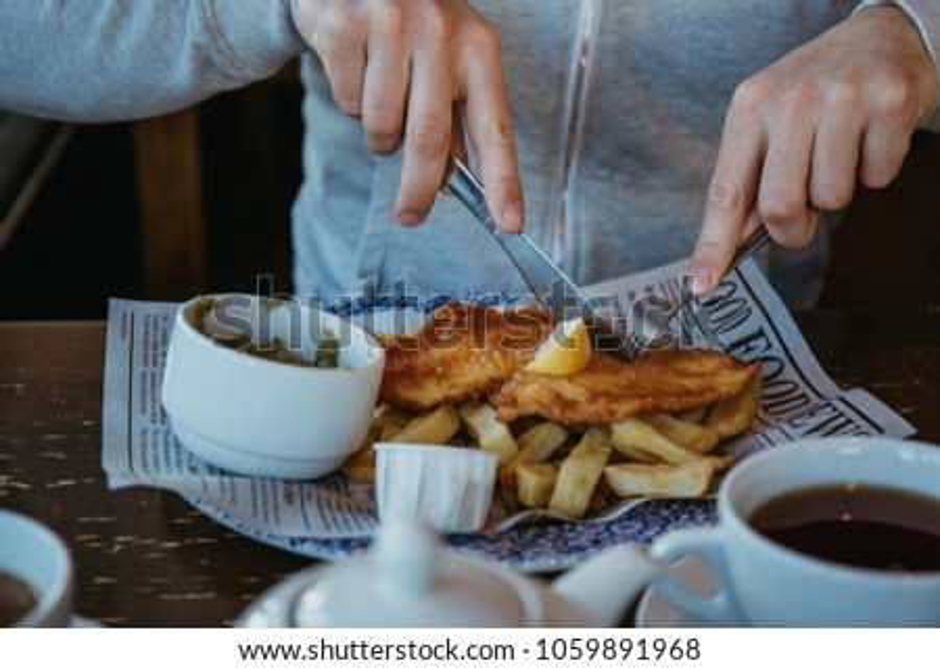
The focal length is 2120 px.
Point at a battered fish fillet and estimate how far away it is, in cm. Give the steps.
Location: (625, 387)
Edges: (494, 403), (759, 368)
Size in the image = √((759 - 494)² + (403 - 368)²) = 267 px
Physical size ≈ 15.2 cm
Distance = focal length × physical size / size in the image = 2120 × 15.2 / 267 = 120.7 cm
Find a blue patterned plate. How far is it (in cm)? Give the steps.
Location: (508, 541)
Edges: (191, 499), (713, 520)
Size in the image = √((713 - 191)² + (520 - 499)²) = 522 px
Physical size ≈ 27.4 cm
Distance = focal length × physical size / size in the image = 2120 × 27.4 / 522 = 111.3 cm
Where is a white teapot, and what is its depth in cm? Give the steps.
Location: (445, 589)
Edges: (245, 610), (659, 568)
Size in the image = √((659 - 245)² + (610 - 568)²) = 416 px
Physical size ≈ 16.6 cm
Distance = focal length × physical size / size in the image = 2120 × 16.6 / 416 = 84.6 cm
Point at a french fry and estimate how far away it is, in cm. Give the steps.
Location: (661, 479)
Edges: (604, 481), (711, 479)
Size in the image = √((711 - 604)² + (481 - 479)²) = 107 px
Physical size ≈ 5.7 cm
Distance = focal length × physical size / size in the image = 2120 × 5.7 / 107 = 112.9 cm
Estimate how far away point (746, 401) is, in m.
1.230
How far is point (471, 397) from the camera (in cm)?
121.0
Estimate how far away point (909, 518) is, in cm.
97.2
